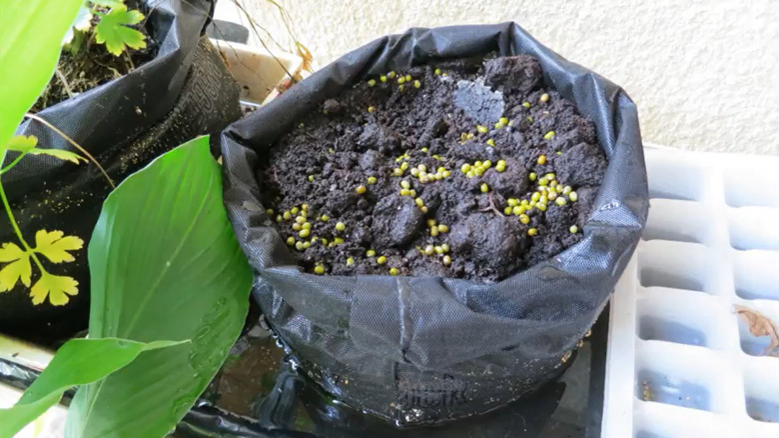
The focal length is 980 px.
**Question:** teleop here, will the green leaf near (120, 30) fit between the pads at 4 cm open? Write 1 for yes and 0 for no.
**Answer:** 1

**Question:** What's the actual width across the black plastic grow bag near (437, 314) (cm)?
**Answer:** 19.4 cm

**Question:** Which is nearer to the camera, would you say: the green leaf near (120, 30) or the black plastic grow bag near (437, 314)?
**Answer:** the black plastic grow bag

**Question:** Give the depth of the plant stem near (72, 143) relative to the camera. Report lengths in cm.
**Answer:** 48.7 cm

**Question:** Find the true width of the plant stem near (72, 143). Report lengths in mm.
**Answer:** 2 mm

